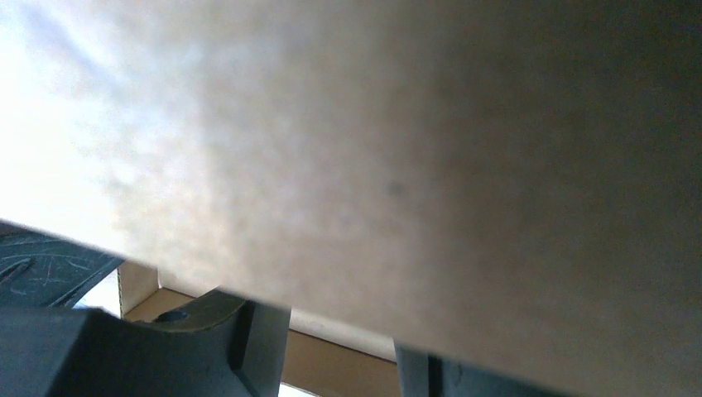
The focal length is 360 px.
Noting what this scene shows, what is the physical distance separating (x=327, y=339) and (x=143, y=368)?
0.141 meters

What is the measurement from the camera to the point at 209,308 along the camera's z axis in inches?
2.96

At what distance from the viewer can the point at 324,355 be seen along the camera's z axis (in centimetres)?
17.1

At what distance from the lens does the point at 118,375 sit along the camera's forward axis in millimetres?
39

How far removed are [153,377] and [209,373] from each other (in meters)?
0.012

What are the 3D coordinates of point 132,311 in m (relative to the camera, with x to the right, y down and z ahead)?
(-0.109, 0.055, 0.181)

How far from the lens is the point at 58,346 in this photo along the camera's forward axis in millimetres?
32

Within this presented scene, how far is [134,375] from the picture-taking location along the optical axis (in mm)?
42

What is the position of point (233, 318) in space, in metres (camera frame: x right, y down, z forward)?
(-0.022, 0.023, 0.071)

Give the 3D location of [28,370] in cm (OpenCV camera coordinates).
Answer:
(-2.7, 1.4, 3.0)

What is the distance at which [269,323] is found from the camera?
0.095 metres

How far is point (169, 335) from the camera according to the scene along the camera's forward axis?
0.043 m

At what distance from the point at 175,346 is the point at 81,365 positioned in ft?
0.046

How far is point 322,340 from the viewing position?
0.176 meters

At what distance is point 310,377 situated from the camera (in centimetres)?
16.3
